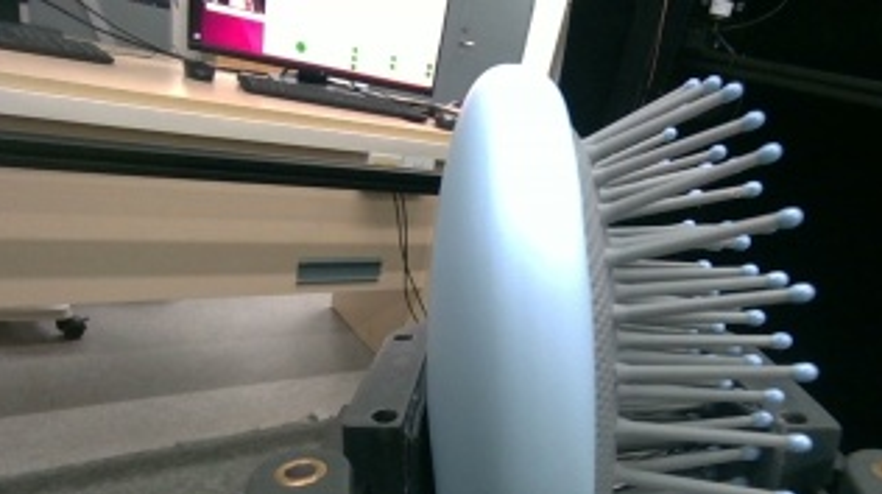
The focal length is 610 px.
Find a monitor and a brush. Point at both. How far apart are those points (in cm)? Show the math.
Monitor: pixel (364, 40), depth ≈ 151.2 cm
Brush: pixel (542, 305), depth ≈ 6.7 cm
Offset in the image plane ≈ 81.0 cm
Depth offset = 151.2 − 6.7 = 144.5 cm
Straight-line distance = √(offset in the image plane² + depth offset²) = √(81.0² + 144.5²) = 165.7 cm
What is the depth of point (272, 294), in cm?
139.9
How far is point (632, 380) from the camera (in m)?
0.085
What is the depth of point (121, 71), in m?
1.176
